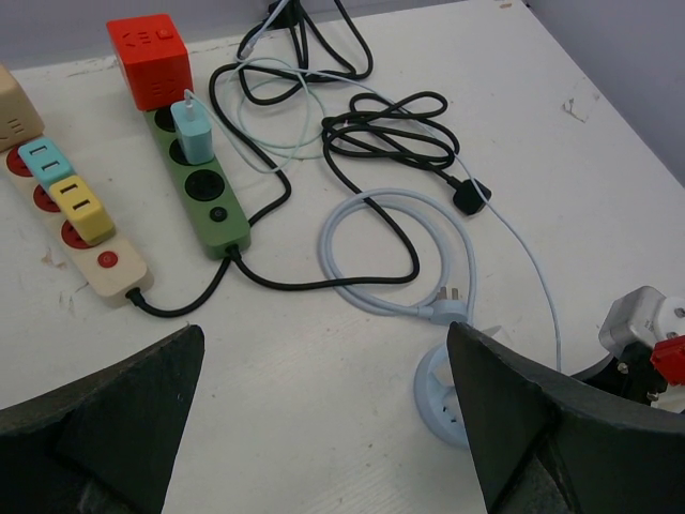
Input: Tell me which of the spot at pixel (x=518, y=45) and the spot at pixel (x=30, y=428) sits nearer to the lens. Answer in a sentence.
Output: Comparing how far the spot at pixel (x=518, y=45) and the spot at pixel (x=30, y=428) are from the camera, the nearer is the spot at pixel (x=30, y=428).
Input: Need depth of the spot at pixel (x=547, y=238) from the camera. Report lengths in metres. No need to be exact. Answer in a sentence.
Output: The camera sees the spot at pixel (x=547, y=238) at a depth of 0.52 metres.
Input: Straight-line distance, the spot at pixel (x=299, y=395) to the spot at pixel (x=518, y=45)? Report lengths in metres. No need to be exact. Answer in a sentence.
Output: As the crow flies, the spot at pixel (x=299, y=395) to the spot at pixel (x=518, y=45) is 0.65 metres.
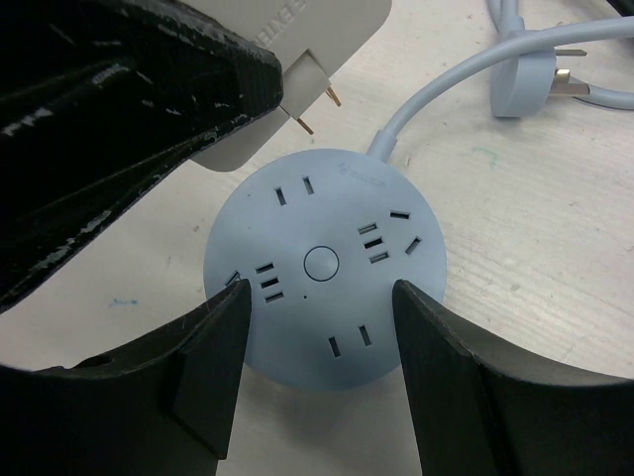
Input: Tell me which of the spot at pixel (x=4, y=359) and the spot at pixel (x=611, y=300) sits nearer to the lens. Answer in a sentence.
Output: Comparing how far the spot at pixel (x=4, y=359) and the spot at pixel (x=611, y=300) are from the camera, the nearer is the spot at pixel (x=611, y=300).
Input: Need depth of the spot at pixel (x=535, y=137) from the camera. Report lengths in metres. No need to be exact. Answer in a sentence.
Output: The camera sees the spot at pixel (x=535, y=137) at a depth of 0.18 metres.
Input: Straight-line distance, the spot at pixel (x=240, y=77) to the spot at pixel (x=535, y=137)? Report lengths in metres. No need to be exact. Answer in a sentence.
Output: As the crow flies, the spot at pixel (x=240, y=77) to the spot at pixel (x=535, y=137) is 0.16 metres.
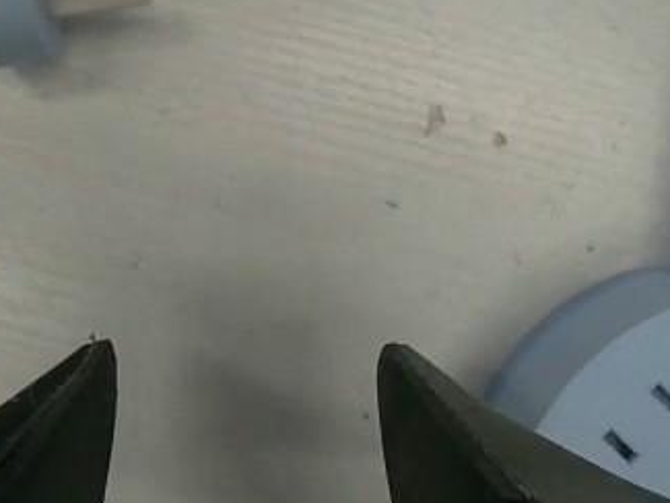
Input: Need depth of the spot at pixel (x=277, y=209) from the camera. Report lengths in metres. No need to be exact. Answer in a sentence.
Output: The camera sees the spot at pixel (x=277, y=209) at a depth of 0.18 metres.
Input: Straight-line distance, the spot at pixel (x=582, y=353) to the spot at pixel (x=277, y=209)? Report lengths in metres. No need to be exact. Answer in a sentence.
Output: As the crow flies, the spot at pixel (x=582, y=353) to the spot at pixel (x=277, y=209) is 0.07 metres.
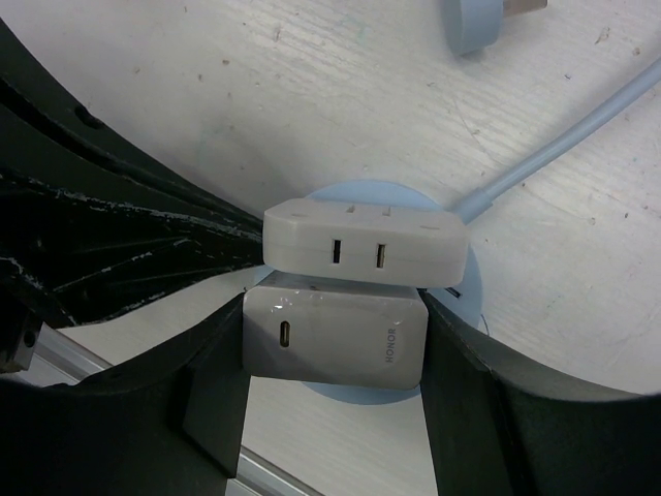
Input: Need depth of the spot at pixel (x=113, y=178) from the camera. Report lengths in metres. No need to be exact. Answer in a sentence.
Output: The camera sees the spot at pixel (x=113, y=178) at a depth of 0.13 metres.
Input: Straight-line distance, the spot at pixel (x=113, y=178) to the spot at pixel (x=394, y=19)? Report lengths in metres. No need to be exact. Answer in a sentence.
Output: As the crow flies, the spot at pixel (x=113, y=178) to the spot at pixel (x=394, y=19) is 0.14 metres.
